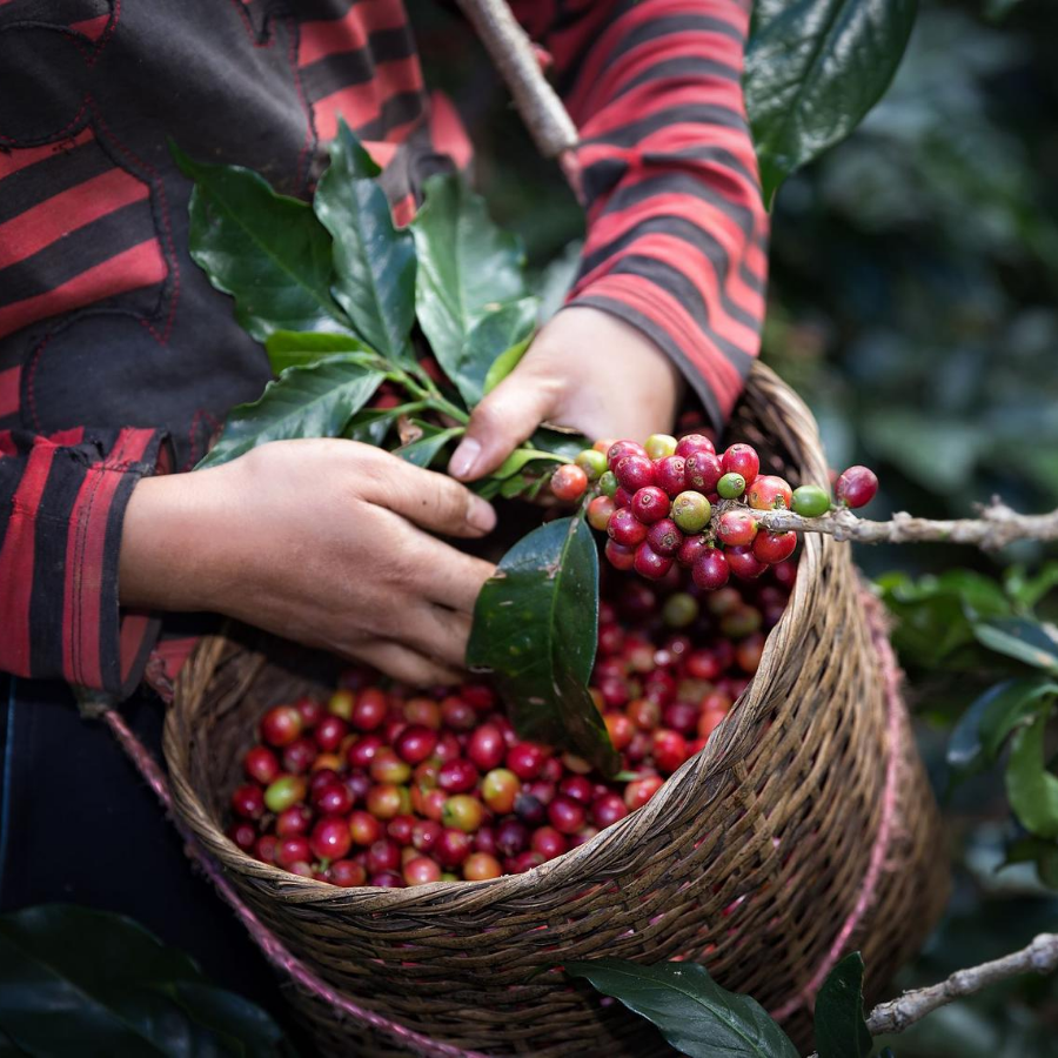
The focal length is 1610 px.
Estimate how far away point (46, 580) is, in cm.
64.8
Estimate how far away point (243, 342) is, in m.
0.735
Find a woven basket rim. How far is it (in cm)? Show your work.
Location: (605, 838)
Endpoints: (272, 885), (836, 547)
Size in the image = sqrt((836 - 272)**2 + (885 - 547)**2) = 658 px
Actual size ~ 24.7 cm
Depth = focal length * actual size / size in the image = 1610 * 24.7 / 658 = 60.4 cm
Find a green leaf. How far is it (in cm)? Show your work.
Location: (544, 638)
Endpoints: (533, 530), (556, 744)
Size in the image = sqrt((556 - 533)**2 + (744 - 530)**2) = 215 px
Actual size ~ 8.9 cm
Depth = focal length * actual size / size in the image = 1610 * 8.9 / 215 = 66.6 cm
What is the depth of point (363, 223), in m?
0.730
